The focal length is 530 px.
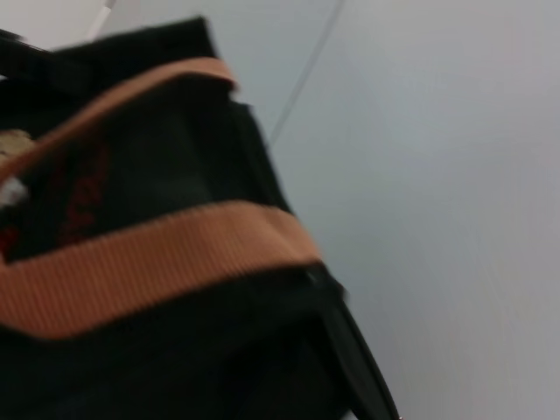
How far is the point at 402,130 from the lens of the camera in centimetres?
57.5

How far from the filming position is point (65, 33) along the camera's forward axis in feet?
2.613

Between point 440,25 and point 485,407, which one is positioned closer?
point 485,407

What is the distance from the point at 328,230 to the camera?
0.572 m

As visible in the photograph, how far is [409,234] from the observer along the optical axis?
1.750 ft

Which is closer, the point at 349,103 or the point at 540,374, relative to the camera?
the point at 540,374

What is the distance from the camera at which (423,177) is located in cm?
54.7

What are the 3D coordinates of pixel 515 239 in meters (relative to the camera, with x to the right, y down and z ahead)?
(0.211, 0.026, 0.491)

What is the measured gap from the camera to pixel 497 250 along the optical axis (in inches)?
19.45

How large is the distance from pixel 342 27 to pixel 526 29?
208mm

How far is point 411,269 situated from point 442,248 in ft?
0.115

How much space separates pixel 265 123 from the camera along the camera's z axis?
653 mm

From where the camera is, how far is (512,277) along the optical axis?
48.2cm

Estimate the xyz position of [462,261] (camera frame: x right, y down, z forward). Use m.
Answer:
(0.167, 0.047, 0.504)

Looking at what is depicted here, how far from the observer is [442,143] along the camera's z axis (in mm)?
550

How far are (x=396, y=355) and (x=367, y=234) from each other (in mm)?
125

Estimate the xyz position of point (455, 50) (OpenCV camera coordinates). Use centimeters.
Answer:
(18.4, -17.4, 57.9)

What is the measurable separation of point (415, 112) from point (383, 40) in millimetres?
107

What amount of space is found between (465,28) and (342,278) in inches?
11.96

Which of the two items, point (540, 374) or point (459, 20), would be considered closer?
point (540, 374)

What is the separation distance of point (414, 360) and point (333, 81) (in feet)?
1.081
